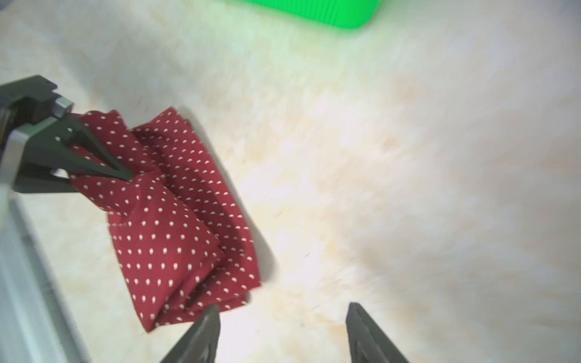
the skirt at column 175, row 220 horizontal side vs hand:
left
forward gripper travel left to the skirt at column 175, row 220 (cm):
10
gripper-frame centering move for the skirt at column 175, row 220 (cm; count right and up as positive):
[-11, -3]
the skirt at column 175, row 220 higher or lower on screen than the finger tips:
higher
